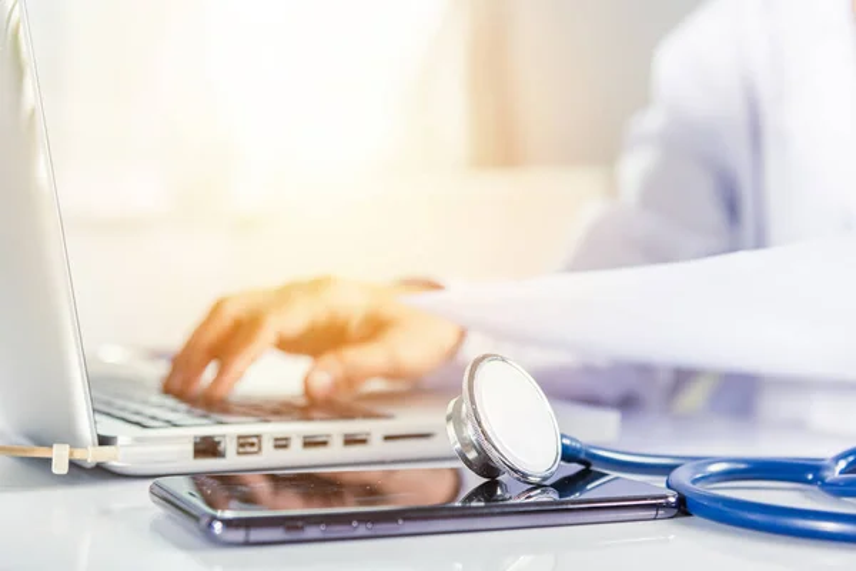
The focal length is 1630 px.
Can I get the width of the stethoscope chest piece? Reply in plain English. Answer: 0.04 metres wide.
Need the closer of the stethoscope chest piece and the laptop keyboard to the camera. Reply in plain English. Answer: The stethoscope chest piece is closest.
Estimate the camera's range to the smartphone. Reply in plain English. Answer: It's about 0.46 metres away.
